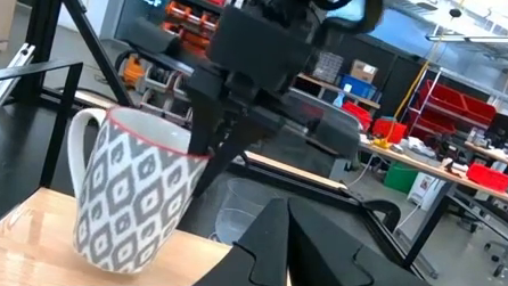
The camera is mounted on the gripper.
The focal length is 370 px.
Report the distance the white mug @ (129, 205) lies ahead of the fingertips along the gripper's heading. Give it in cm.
12.3
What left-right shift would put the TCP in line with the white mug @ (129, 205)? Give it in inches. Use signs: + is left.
3.6
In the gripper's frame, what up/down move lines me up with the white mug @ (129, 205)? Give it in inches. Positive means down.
2.6
